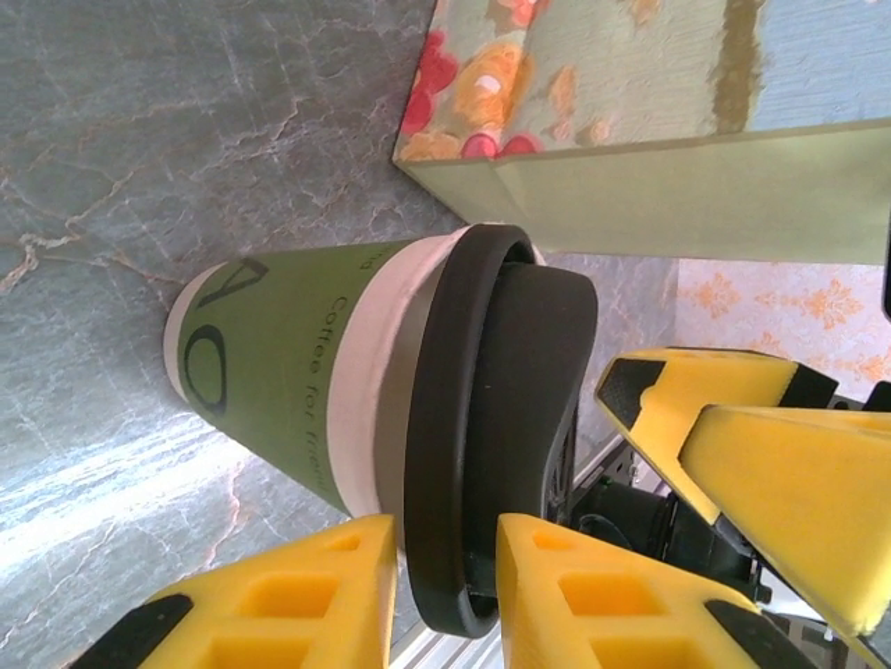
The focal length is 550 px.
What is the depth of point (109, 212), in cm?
16.5
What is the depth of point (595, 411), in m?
0.512
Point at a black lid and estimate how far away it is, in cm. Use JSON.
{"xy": [508, 335], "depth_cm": 10.3}
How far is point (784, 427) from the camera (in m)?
0.101
